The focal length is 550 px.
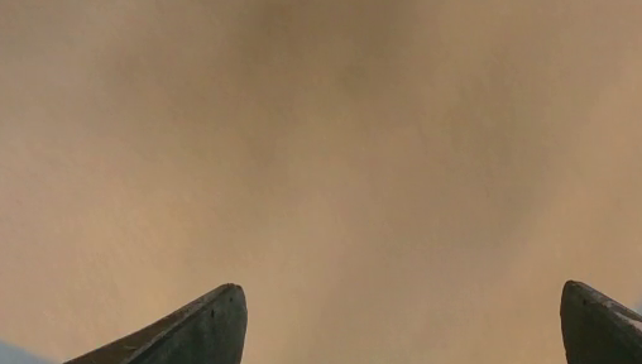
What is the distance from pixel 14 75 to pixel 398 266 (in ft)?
0.49

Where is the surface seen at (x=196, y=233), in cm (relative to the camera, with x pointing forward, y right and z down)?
(21.0, -4.5, 1.9)

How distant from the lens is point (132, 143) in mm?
197

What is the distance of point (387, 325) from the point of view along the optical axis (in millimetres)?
238

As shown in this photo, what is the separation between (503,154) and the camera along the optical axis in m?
0.22

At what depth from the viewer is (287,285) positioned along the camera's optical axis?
0.22 meters

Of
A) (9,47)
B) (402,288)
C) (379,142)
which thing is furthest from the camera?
(402,288)

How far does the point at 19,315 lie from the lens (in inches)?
8.21

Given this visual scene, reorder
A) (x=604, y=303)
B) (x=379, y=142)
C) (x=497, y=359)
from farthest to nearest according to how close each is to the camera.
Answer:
1. (x=497, y=359)
2. (x=379, y=142)
3. (x=604, y=303)

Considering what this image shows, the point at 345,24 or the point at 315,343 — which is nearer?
the point at 345,24

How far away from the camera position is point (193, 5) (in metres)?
0.19

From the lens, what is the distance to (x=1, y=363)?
0.698 feet

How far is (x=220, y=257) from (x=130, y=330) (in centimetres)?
4.4

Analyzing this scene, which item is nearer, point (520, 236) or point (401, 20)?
point (401, 20)

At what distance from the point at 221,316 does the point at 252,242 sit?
8.4 cm

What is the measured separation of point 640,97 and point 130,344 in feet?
0.74

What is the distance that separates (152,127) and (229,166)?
0.092 ft

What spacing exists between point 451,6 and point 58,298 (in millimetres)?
177

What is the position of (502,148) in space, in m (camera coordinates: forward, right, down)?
(0.222, 0.076, -0.014)

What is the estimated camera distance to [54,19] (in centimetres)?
18.3

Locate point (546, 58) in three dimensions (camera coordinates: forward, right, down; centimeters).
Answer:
(21.4, 9.1, -5.0)

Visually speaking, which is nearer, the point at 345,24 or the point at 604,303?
the point at 604,303

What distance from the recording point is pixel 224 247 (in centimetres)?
21.4
